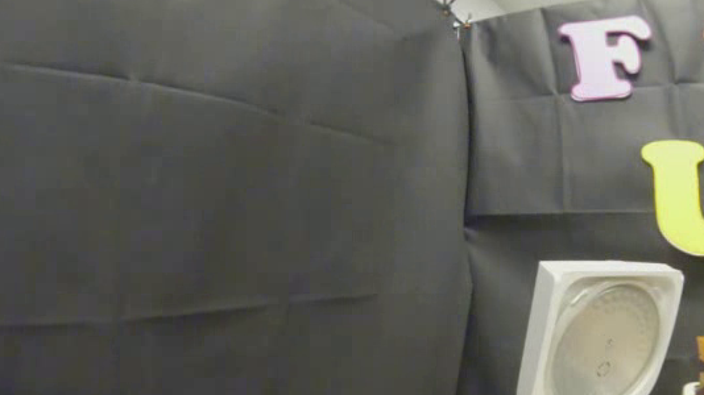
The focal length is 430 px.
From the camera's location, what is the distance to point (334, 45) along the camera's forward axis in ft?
3.25

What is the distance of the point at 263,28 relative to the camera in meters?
0.83

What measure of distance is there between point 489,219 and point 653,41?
87.0 cm

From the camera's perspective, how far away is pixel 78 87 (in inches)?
21.78

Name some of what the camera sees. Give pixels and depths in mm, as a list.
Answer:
- white rice cooker (604,366): 477 mm

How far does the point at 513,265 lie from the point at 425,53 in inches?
31.67

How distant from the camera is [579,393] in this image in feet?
1.55

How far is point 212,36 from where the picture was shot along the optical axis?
742 mm

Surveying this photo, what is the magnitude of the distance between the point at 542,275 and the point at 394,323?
1.889ft

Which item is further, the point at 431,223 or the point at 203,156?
the point at 431,223

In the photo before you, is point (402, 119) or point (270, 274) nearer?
point (270, 274)

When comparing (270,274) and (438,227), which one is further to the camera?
(438,227)

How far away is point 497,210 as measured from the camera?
1.22m

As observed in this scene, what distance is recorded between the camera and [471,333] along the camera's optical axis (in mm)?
1144

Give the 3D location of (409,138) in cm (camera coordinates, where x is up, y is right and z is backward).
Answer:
(18.5, 15.4, -113.7)

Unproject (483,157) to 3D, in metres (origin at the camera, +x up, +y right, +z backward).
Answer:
(0.156, 0.416, -1.303)

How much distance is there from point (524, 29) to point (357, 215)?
1024 millimetres

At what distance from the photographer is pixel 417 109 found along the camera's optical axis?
46.93 inches
